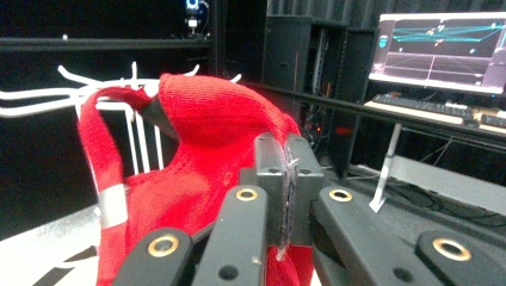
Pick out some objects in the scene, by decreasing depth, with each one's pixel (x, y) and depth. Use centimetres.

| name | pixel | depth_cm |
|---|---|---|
| black server cabinet | [301, 54] | 152.0 |
| keyboard | [414, 107] | 127.6 |
| computer monitor | [460, 51] | 126.9 |
| keyboard | [488, 122] | 110.9 |
| computer mouse | [468, 122] | 110.1 |

